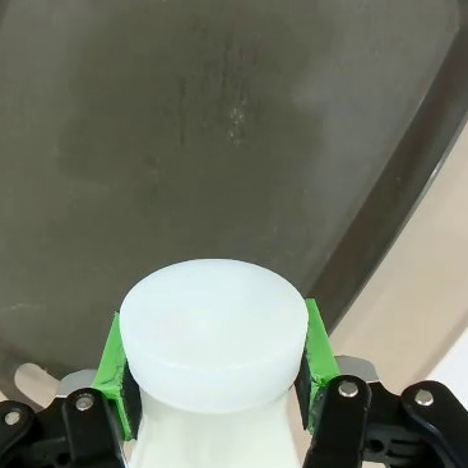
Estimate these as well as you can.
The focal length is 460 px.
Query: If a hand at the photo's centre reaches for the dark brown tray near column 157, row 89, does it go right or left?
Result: Left
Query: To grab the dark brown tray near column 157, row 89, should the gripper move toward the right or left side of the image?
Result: Left
